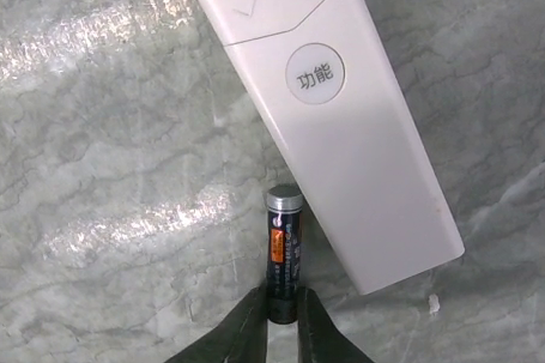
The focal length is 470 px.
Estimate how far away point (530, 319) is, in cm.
15.1
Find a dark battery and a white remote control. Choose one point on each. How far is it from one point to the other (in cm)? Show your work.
Dark battery: pixel (283, 199), depth: about 12.4 cm
White remote control: pixel (288, 14), depth: about 9.1 cm
Gap in the image plane: about 3.3 cm
Depth gap = 12.4 - 9.1 = 3.3 cm
Distance = sqrt(gap in the image plane^2 + depth gap^2) = sqrt(3.3^2 + 3.3^2) = 4.7 cm
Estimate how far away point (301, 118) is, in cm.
10.0
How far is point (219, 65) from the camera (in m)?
0.119
